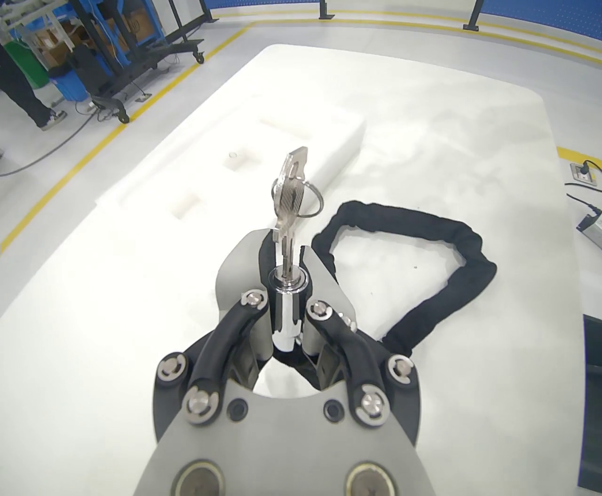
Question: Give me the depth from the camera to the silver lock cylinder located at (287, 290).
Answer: 9.5 centimetres.

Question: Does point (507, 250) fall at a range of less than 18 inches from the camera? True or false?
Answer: True.

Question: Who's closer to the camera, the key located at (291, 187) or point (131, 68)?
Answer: The key located at (291, 187).

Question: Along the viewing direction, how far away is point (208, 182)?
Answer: 27.0 centimetres.

